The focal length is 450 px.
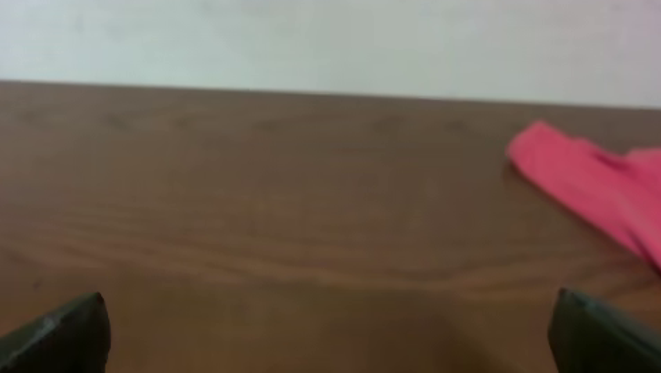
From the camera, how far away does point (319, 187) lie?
42.5 centimetres

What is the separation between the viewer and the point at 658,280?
33.5 cm

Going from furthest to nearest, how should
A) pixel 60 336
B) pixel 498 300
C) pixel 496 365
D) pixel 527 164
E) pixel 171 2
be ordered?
pixel 171 2, pixel 527 164, pixel 498 300, pixel 496 365, pixel 60 336

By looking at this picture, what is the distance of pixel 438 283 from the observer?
0.330 metres

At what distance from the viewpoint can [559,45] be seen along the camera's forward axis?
0.522 m

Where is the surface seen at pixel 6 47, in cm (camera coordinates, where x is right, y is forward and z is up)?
(-45.5, 61.1, 19.4)

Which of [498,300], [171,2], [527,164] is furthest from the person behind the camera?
[171,2]

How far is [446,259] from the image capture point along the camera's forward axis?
1.145 feet

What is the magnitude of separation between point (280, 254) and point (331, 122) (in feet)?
0.754

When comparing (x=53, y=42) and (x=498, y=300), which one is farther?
(x=53, y=42)

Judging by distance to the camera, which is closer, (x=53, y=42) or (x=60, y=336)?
(x=60, y=336)

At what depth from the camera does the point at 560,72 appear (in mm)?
538

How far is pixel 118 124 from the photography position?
1.726 ft

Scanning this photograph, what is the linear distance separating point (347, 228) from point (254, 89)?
0.302m

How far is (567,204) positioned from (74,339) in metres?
0.413

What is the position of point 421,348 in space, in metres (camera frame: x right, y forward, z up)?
(0.057, 0.285, -0.100)

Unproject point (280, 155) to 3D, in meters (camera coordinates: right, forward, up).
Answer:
(-0.052, 0.471, 0.032)

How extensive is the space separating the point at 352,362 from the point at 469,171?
9.75 inches

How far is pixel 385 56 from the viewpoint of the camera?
554 millimetres

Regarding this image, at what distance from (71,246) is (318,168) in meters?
0.226

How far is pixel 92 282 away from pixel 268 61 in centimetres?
35.5

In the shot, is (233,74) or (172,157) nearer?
(172,157)

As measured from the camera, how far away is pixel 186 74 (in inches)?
23.60
